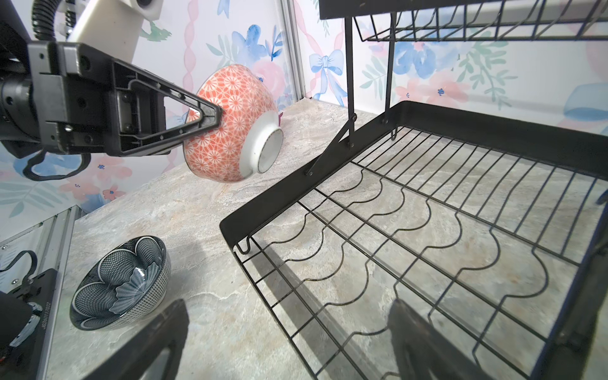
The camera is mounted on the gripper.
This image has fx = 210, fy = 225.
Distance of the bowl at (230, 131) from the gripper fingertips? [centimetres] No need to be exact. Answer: About 14 cm.
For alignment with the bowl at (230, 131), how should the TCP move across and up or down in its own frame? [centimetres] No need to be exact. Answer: Left 5 cm, then up 5 cm.
